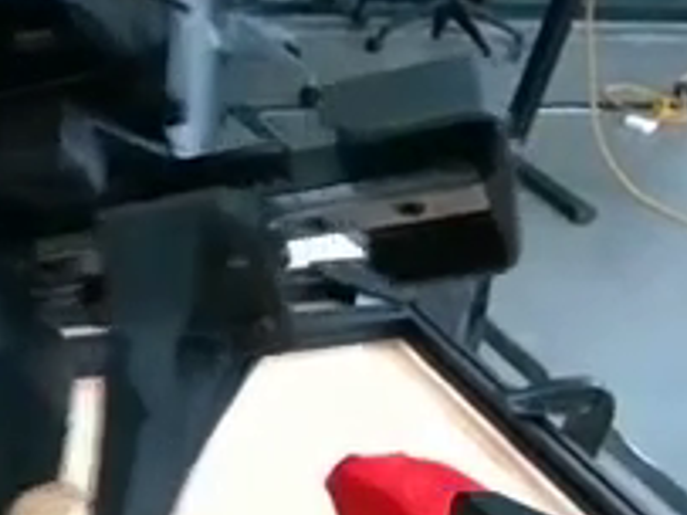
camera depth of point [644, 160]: 421 cm.
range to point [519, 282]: 314 cm.
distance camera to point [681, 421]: 274 cm.
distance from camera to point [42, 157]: 23 cm.
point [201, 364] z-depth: 23 cm.
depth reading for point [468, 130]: 22 cm.
